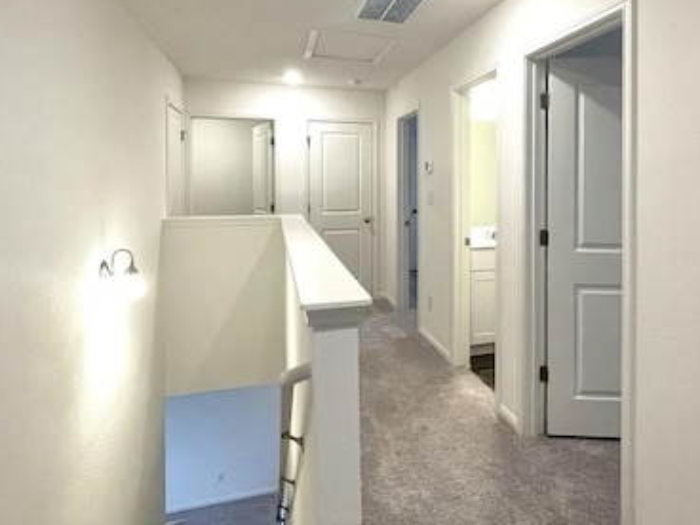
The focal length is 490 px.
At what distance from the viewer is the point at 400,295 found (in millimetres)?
5534

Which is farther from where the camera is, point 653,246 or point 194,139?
point 194,139

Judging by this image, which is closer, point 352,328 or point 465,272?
point 352,328

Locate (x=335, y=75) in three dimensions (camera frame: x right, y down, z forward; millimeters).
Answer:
(-113, -1909, 4811)

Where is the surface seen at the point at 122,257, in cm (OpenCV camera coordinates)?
(-118, -7, 298)

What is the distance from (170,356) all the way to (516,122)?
3.16m

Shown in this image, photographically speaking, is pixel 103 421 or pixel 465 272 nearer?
pixel 103 421

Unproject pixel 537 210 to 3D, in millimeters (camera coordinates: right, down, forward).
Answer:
(1018, -283, 2461)

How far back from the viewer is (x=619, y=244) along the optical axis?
2434 mm

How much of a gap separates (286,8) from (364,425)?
253 centimetres

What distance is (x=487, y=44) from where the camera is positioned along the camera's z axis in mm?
2793

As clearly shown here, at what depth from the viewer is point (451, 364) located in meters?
3.78

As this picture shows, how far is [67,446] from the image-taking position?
7.42 feet

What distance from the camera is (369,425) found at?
3.03 metres

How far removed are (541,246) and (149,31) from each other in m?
3.06

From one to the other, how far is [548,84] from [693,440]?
175 centimetres

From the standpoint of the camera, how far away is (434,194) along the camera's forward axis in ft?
13.2

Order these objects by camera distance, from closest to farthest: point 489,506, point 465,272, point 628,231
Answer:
point 628,231, point 489,506, point 465,272

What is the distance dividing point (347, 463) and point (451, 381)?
2.24 metres

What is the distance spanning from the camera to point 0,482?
5.71 feet

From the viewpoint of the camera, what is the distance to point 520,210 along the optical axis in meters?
2.52

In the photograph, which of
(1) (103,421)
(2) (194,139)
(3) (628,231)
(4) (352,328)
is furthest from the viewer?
(2) (194,139)

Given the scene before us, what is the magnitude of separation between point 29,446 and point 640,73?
96.3 inches
